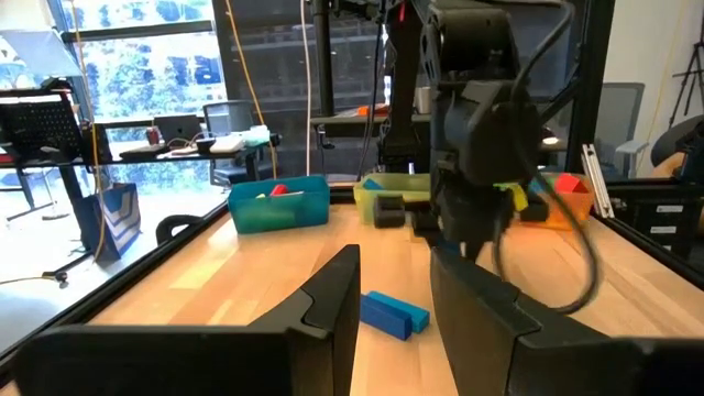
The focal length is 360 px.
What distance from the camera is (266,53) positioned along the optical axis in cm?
310.9

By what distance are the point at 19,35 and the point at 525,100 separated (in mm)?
3911

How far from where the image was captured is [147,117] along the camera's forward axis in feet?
10.908

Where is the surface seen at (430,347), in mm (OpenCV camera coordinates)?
(74, 142, 347)

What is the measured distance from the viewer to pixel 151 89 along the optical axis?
325.8cm

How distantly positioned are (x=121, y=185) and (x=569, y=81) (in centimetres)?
313.7

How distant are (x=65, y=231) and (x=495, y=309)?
405.2cm

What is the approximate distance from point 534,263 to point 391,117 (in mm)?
351

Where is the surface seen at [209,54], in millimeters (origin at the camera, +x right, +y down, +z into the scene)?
(-1302, -1319, 3163)

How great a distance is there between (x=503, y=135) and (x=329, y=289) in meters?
0.233

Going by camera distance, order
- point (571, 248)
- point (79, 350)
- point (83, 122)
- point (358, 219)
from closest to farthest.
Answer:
point (79, 350) < point (571, 248) < point (358, 219) < point (83, 122)

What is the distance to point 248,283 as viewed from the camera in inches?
18.99

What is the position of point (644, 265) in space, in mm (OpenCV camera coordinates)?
(380, 84, 464)

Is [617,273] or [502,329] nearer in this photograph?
[502,329]

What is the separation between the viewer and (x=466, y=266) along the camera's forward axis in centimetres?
8.8

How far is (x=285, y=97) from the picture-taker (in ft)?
10.485

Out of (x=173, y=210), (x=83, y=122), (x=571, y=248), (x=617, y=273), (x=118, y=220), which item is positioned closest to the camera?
(x=617, y=273)

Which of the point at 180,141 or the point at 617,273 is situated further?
the point at 180,141

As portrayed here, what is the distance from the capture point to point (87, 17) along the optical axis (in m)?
3.076

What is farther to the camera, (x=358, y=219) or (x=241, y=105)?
(x=241, y=105)

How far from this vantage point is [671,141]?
1.226 m

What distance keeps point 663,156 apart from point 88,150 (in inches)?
109.90

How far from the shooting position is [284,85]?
316.8 cm
